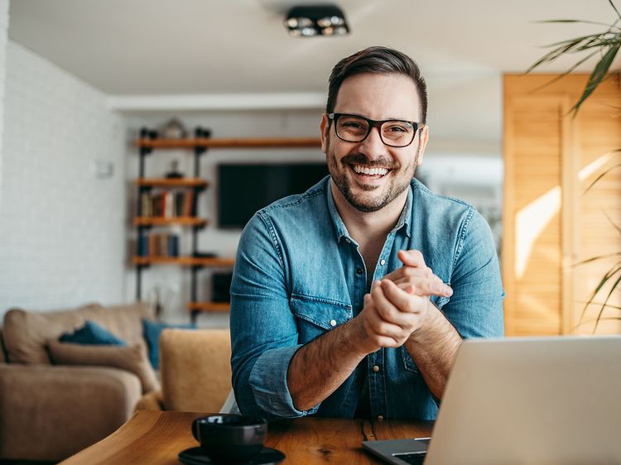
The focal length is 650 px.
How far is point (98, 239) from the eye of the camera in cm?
564

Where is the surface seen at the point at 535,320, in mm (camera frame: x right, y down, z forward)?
(1681, 659, 4824)

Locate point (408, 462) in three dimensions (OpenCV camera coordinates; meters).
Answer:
(0.13, 0.31, 0.86)

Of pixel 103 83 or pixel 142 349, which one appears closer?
pixel 142 349

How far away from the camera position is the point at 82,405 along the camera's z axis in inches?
127

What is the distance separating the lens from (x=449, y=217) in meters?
1.43

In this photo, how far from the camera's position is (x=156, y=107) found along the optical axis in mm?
5762

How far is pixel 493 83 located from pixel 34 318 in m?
3.74

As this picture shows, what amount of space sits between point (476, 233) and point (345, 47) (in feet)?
10.8

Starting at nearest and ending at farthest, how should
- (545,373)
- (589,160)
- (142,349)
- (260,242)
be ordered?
(545,373), (260,242), (142,349), (589,160)

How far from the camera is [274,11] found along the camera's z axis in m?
3.80

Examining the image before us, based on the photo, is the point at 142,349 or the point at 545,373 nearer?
the point at 545,373

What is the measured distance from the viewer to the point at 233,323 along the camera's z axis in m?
1.30

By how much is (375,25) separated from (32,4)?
6.60ft

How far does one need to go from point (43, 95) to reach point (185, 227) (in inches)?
76.3

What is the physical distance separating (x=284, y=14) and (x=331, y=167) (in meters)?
2.70

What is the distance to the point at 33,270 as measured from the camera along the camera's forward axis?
15.0ft

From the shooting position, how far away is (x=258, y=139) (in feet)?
19.5

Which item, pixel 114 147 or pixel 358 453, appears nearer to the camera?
pixel 358 453

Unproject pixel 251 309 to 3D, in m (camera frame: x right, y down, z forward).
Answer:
(-0.12, 0.15, 1.27)

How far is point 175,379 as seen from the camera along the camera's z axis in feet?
7.99

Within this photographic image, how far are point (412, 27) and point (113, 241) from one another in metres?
3.39

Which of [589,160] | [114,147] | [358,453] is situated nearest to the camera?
[358,453]
